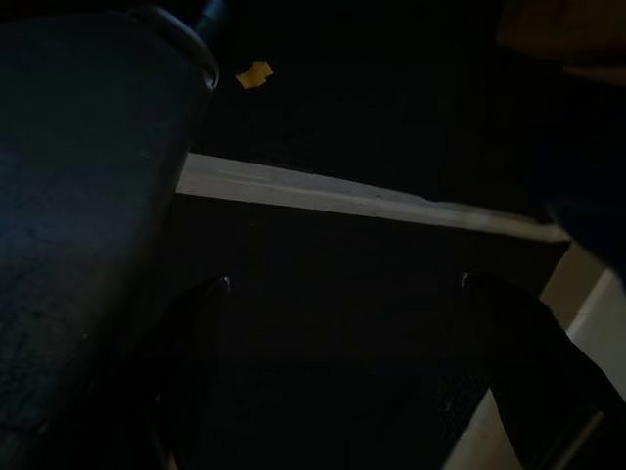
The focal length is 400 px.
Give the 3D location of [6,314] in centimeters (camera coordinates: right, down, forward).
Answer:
(-5.1, 1.4, 6.5)

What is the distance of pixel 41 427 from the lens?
63 mm

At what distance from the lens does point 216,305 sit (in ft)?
0.337

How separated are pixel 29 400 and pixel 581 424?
0.089 meters

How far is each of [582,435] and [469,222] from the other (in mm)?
566

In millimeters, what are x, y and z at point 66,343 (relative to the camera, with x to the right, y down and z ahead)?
(-42, 19, 68)

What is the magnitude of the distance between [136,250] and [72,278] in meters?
0.013

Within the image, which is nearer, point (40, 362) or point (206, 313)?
point (40, 362)

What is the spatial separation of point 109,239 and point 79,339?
0.020 metres

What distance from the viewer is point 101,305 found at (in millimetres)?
73

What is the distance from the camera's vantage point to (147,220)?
0.290 ft

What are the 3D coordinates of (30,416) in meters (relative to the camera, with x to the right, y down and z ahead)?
(-0.045, 0.030, 0.063)

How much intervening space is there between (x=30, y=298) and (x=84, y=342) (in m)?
0.012

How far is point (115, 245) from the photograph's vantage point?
79 mm

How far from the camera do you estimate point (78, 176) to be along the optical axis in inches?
3.28

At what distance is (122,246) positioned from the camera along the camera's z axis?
0.080m

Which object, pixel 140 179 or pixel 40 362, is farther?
pixel 140 179

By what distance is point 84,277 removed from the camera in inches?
2.89

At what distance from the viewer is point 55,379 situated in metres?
0.065
